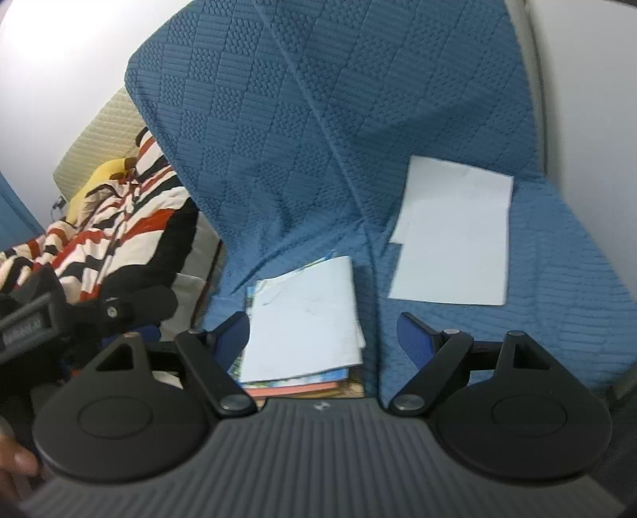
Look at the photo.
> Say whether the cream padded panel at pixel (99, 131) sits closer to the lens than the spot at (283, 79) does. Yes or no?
no
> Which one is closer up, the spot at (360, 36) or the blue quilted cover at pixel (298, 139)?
the spot at (360, 36)
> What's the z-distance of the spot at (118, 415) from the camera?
4.2 cm
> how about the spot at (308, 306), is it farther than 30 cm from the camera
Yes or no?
yes
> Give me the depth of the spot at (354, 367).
34.2 cm
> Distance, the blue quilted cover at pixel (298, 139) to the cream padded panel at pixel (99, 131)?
161.2 cm
